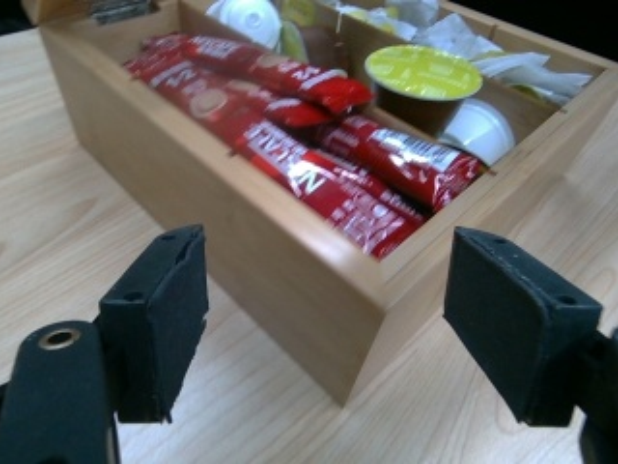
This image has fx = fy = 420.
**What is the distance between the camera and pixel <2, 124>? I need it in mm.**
approx. 266 millimeters

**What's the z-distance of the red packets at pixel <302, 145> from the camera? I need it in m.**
approx. 0.158 meters

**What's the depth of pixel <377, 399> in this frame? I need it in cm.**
approx. 17.4 centimeters

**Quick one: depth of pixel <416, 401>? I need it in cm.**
approx. 17.6 centimeters

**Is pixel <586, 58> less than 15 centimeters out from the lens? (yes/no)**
no

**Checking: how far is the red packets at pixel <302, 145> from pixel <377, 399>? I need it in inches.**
approx. 4.2 inches

